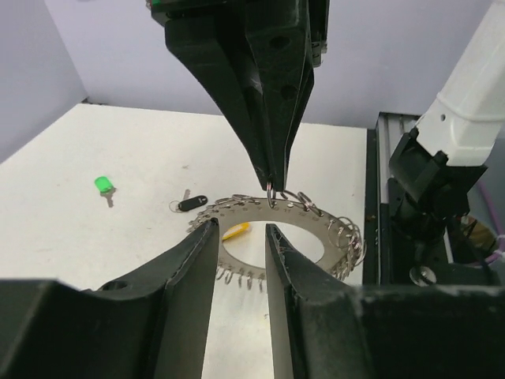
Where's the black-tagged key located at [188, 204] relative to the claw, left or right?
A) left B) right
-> A
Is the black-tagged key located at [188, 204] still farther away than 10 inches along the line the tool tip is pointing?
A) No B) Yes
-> A
